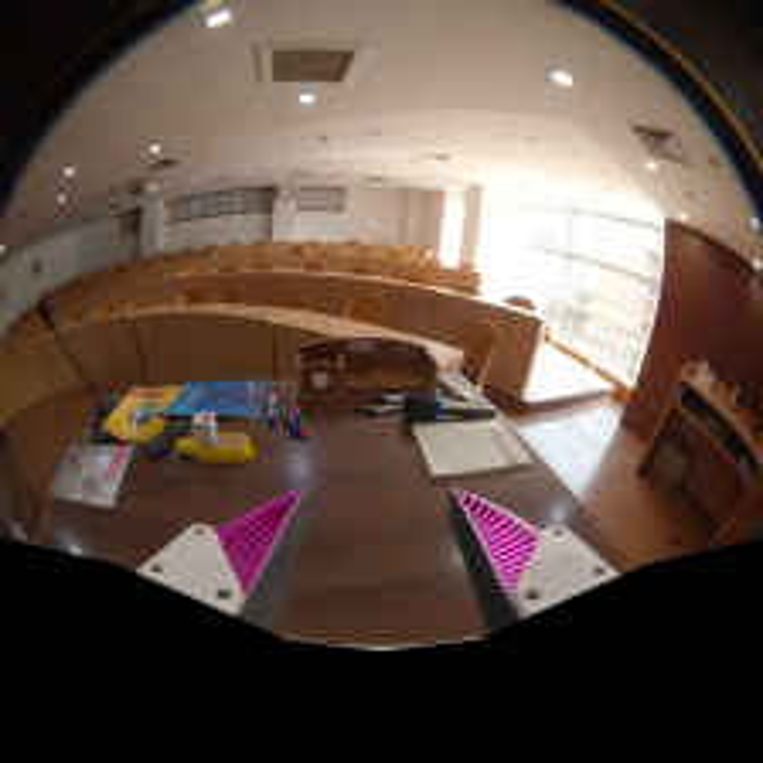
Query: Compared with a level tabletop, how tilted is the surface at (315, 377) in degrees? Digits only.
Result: 85
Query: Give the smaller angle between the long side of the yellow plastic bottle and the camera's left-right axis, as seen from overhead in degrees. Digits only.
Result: 13
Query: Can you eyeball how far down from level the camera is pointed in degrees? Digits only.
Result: 27
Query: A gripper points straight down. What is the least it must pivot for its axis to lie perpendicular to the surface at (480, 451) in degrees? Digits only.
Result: 1
